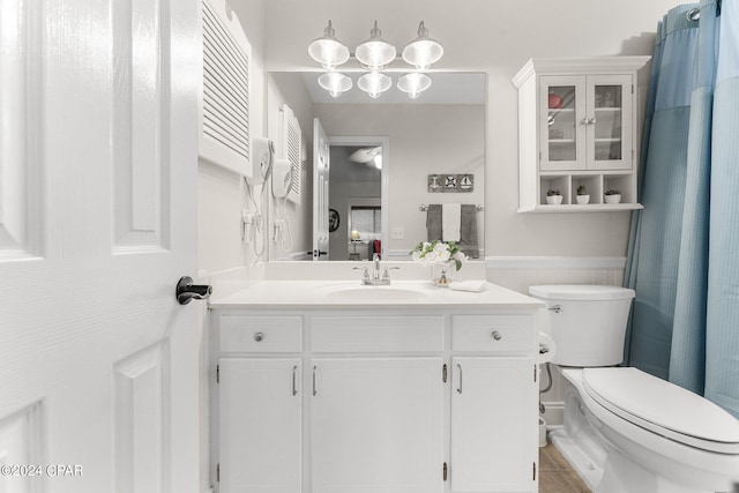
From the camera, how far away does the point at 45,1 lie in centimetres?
45

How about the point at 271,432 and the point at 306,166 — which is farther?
the point at 306,166

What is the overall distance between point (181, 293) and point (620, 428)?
4.78ft

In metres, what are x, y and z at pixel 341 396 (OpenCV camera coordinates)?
(-0.11, 0.56, 1.35)

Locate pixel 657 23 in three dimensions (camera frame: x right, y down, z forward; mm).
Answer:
(1580, -1223, 1972)

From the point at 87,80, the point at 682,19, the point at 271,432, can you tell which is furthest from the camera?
the point at 682,19

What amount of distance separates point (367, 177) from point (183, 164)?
128cm

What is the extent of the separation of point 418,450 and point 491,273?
103cm

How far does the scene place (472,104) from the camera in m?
1.98

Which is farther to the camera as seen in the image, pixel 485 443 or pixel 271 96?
pixel 271 96

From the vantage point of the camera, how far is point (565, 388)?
203cm

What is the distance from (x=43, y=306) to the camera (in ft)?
1.49

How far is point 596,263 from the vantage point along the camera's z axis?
2014 mm

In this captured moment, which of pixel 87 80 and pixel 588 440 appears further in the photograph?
pixel 588 440

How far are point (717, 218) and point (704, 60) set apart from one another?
0.72 meters

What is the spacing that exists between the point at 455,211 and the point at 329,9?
4.27ft

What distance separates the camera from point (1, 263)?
40 centimetres

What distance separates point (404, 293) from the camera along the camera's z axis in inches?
68.4

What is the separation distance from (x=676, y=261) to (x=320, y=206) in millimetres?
1802

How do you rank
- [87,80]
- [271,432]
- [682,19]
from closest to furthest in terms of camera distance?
[87,80], [271,432], [682,19]

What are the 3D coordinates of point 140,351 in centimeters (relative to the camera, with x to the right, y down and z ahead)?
(-42, 19, 66)

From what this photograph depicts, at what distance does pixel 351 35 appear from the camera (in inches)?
77.5

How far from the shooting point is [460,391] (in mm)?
1368
